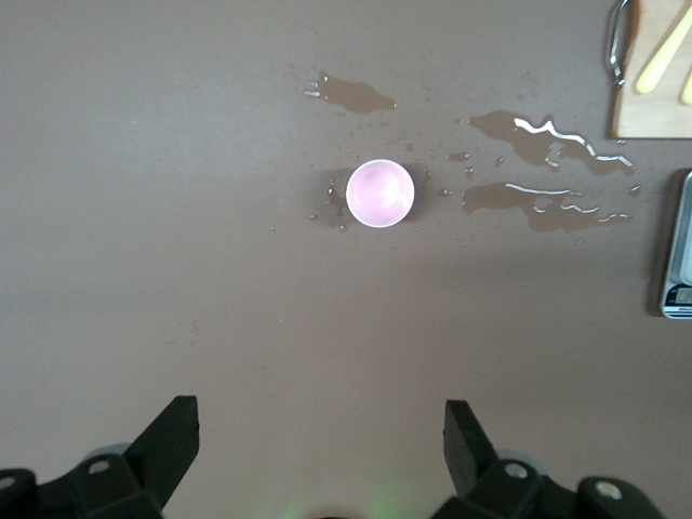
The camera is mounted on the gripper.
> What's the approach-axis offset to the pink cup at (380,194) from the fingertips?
roughly 0.353 metres
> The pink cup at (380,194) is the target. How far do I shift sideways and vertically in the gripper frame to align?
0.047 metres right, 0.116 metres up
